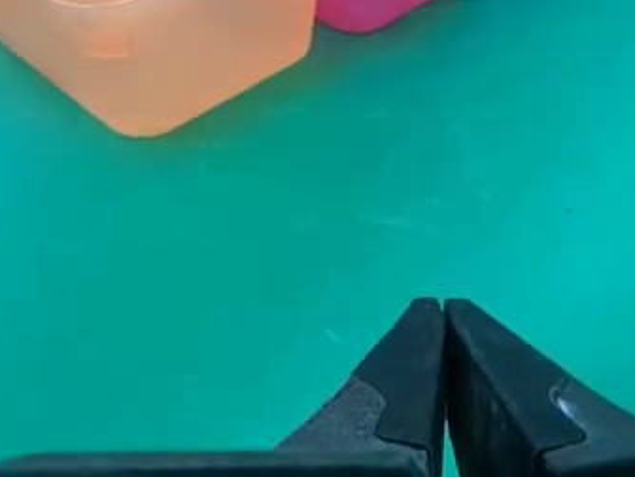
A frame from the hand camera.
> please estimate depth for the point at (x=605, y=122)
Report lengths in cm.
31.0
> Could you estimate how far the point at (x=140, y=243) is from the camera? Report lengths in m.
0.265
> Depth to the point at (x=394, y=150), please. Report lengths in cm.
29.8
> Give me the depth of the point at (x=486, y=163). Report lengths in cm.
29.1
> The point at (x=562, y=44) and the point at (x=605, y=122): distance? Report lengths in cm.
7.7
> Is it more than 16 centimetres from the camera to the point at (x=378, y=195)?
yes
